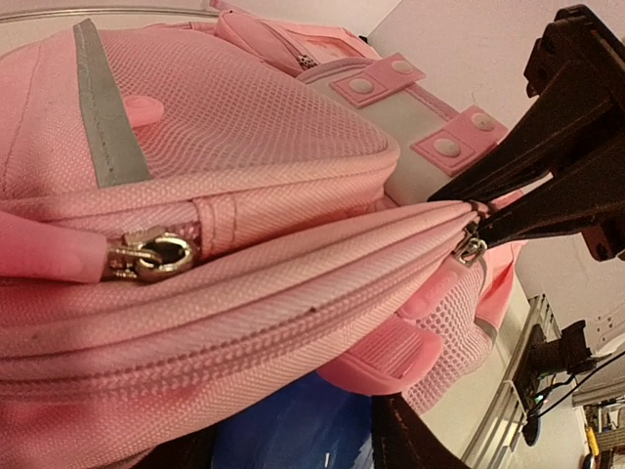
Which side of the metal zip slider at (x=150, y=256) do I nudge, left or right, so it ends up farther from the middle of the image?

Right.

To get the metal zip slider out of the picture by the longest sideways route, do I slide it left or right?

Right.

